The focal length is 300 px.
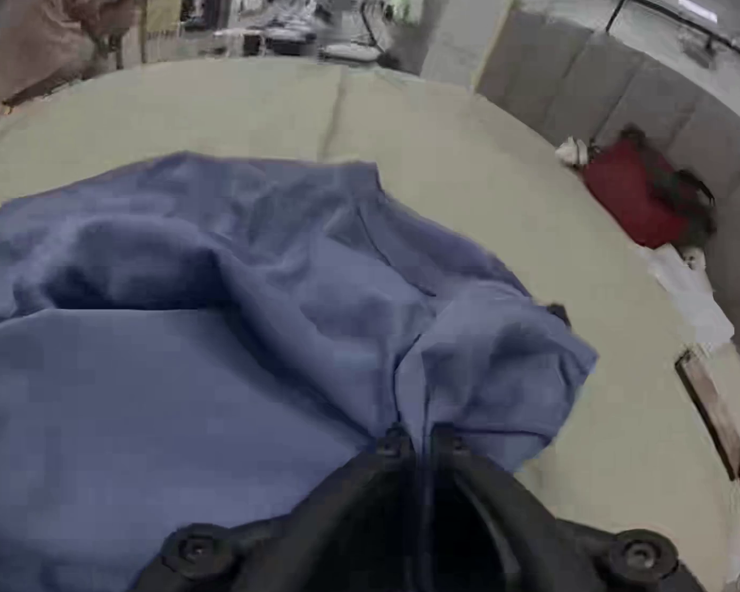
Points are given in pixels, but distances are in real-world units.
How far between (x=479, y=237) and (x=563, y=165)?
451 mm

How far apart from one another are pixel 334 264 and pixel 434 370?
7.3cm

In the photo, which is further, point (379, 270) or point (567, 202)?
point (567, 202)

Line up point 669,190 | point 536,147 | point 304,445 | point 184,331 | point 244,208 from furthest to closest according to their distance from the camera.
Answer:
1. point 536,147
2. point 669,190
3. point 244,208
4. point 184,331
5. point 304,445

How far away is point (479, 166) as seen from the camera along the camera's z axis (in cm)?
32.1

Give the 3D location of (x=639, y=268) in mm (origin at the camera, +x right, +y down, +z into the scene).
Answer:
(350, -40, 290)

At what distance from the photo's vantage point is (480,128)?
45.4 cm

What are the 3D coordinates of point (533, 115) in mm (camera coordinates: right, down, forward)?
(420, -497, 644)

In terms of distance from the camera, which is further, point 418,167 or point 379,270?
point 418,167

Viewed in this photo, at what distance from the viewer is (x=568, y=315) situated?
0.187 meters

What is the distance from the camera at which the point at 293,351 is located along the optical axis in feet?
0.414

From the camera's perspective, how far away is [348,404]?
0.118 metres

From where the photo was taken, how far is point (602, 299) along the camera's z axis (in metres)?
0.214

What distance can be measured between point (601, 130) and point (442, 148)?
1.645ft

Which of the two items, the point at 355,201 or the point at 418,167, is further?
the point at 418,167

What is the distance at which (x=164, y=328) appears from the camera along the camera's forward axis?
0.134 m

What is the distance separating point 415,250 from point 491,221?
108 millimetres

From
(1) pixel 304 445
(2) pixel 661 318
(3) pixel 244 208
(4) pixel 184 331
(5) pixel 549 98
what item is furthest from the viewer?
(5) pixel 549 98

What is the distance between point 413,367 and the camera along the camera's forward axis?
11.5 cm

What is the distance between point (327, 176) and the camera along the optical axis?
0.190 metres

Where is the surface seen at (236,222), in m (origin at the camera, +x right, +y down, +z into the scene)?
(-0.080, -0.043, 0.168)

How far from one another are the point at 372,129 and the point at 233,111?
16.1 cm

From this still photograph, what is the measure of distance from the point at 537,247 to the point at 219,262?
0.239m
